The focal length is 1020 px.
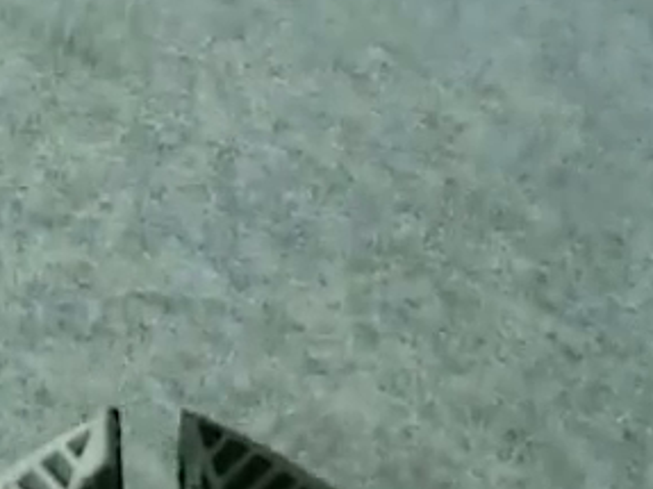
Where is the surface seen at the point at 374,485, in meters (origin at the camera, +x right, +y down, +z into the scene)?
(0.011, 0.054, 0.232)

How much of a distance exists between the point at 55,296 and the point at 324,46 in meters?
0.127

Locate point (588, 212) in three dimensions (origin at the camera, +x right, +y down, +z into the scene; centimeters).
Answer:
(7.6, -0.9, 31.0)

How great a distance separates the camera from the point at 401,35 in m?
0.332

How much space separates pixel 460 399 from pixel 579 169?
100 millimetres

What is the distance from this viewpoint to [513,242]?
292 mm

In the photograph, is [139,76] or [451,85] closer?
[139,76]

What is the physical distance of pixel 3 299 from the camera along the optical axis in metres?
0.228

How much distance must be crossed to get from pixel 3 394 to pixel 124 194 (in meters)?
0.065

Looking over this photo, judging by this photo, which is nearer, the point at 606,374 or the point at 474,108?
the point at 606,374

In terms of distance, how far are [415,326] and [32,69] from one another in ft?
0.402

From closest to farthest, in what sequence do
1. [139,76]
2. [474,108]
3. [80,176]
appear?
[80,176] → [139,76] → [474,108]

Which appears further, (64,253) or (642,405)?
(642,405)

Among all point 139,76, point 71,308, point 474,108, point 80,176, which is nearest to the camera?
point 71,308

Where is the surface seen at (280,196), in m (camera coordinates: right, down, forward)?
(-0.012, -0.013, 0.274)

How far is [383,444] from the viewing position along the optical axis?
0.784ft

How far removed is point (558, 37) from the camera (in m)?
0.359

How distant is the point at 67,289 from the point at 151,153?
0.166 ft

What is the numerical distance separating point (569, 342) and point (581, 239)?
1.48 inches

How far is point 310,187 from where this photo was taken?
28.0 cm

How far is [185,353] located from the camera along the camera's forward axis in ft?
0.772

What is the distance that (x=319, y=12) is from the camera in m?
0.326

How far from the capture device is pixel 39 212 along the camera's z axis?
24.6cm
